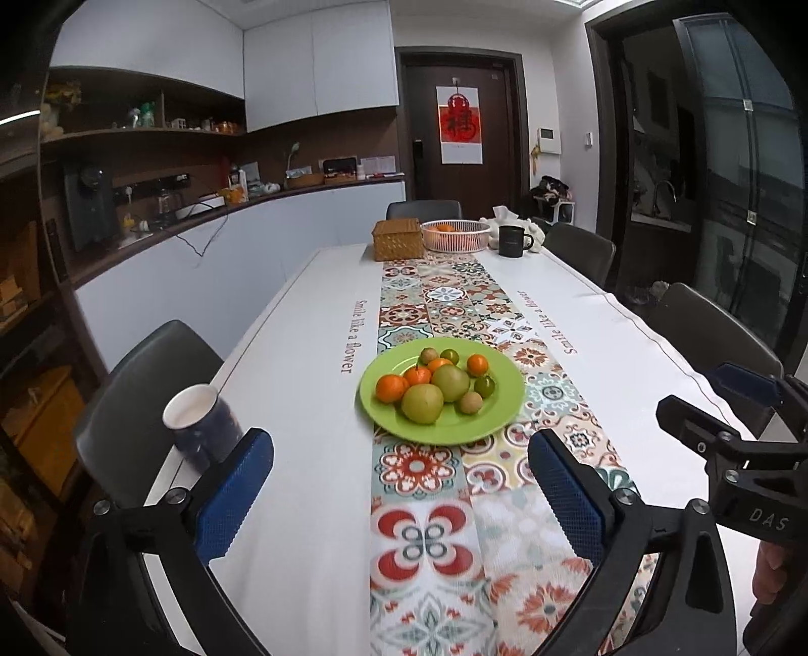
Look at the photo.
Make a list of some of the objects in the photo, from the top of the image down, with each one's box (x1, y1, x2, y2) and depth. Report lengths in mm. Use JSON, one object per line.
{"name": "red wall calendar", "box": [436, 86, 483, 165], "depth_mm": 1955}
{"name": "dark gray chair", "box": [386, 200, 463, 223], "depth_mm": 1402}
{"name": "woven brown basket", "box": [372, 218, 424, 261], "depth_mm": 948}
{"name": "white plastic basket", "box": [422, 220, 490, 253], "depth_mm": 963}
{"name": "dark gray chair", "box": [543, 223, 616, 287], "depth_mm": 796}
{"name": "black mug", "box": [498, 226, 534, 258], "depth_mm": 927}
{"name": "green plate", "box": [359, 338, 525, 446], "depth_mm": 351}
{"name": "green lime", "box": [474, 375, 496, 399], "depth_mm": 396}
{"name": "dark blue mug", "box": [163, 384, 243, 473], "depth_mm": 281}
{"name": "brown round fruit", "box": [400, 384, 444, 425], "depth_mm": 347}
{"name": "brown round fruit", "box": [458, 392, 483, 415], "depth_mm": 369}

